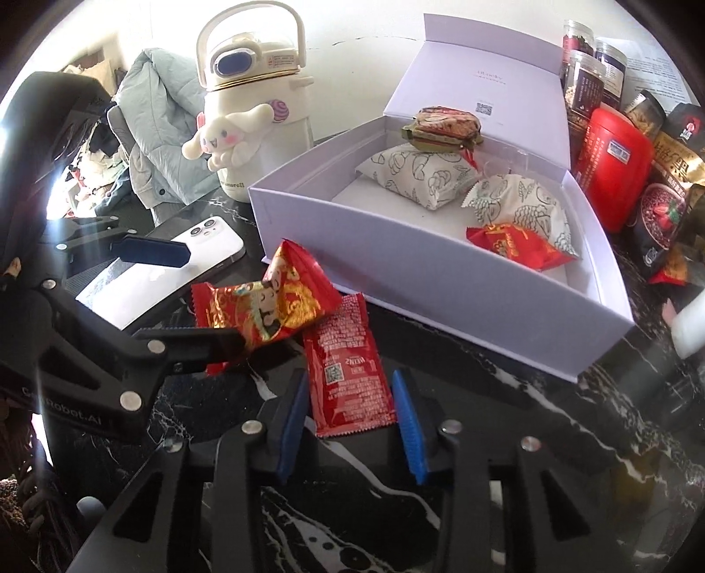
the surface at column 534, row 259 vs the surface at column 533, row 270 nearer:
surface at column 533, row 270
which farther the surface at column 286, row 227 vs the surface at column 177, row 275:
surface at column 177, row 275
lens-to-surface at column 483, row 151 distance (cm):
24
straight-line distance the surface at column 177, row 275 to the surface at column 286, row 227 (cm):
10
distance camera to the surface at column 374, row 247 (cm):
13
